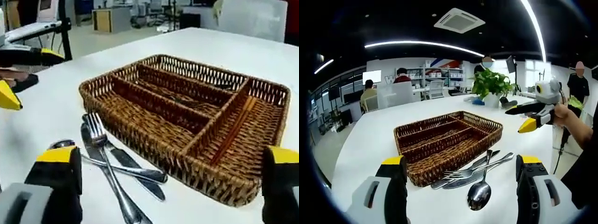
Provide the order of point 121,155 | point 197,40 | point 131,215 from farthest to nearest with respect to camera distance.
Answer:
1. point 197,40
2. point 121,155
3. point 131,215

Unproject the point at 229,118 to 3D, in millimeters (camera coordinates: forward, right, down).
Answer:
(299, 140, 15)

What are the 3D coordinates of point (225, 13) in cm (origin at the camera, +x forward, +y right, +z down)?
(98.3, 50.7, -64.7)

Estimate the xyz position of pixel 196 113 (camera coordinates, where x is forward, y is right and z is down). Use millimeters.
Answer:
(262, 69, 2)

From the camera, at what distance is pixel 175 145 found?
26.5 centimetres

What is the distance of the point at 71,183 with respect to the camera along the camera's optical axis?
81 millimetres

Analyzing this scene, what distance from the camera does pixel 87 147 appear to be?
0.907ft

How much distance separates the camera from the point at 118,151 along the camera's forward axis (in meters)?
0.269

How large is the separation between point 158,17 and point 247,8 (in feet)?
14.600

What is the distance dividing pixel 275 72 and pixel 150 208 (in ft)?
1.719

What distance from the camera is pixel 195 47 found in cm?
68.9

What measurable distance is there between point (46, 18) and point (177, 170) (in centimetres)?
78.8

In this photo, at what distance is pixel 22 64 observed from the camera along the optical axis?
0.249m

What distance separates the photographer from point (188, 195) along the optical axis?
20.0 centimetres

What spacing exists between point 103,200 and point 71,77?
420mm

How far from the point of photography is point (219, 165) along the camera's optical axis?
226mm

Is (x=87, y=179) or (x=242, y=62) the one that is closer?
(x=87, y=179)

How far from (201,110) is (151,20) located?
206.68 inches

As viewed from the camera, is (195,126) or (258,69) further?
(258,69)

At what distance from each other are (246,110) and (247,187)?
7.64 inches

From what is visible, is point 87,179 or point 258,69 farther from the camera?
point 258,69

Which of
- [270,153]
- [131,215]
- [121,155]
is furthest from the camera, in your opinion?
[121,155]

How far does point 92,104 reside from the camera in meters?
0.311
